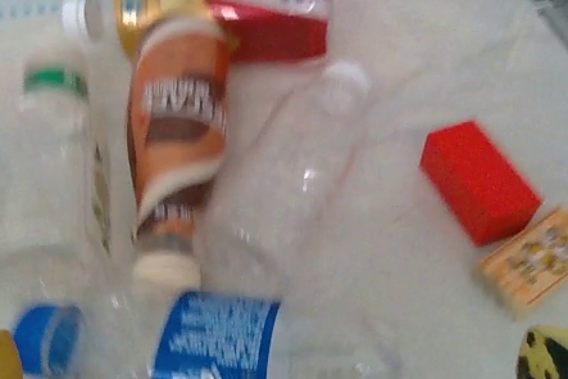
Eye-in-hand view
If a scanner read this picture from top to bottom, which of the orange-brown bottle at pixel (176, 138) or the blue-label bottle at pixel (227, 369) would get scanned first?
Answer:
the orange-brown bottle
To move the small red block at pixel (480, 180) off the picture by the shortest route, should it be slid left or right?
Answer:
right
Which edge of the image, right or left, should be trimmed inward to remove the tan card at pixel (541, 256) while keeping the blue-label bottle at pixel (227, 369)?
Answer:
right
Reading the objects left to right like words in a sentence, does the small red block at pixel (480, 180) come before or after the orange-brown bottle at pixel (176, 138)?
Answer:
after
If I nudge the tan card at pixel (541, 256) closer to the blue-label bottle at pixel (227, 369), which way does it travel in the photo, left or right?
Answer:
left
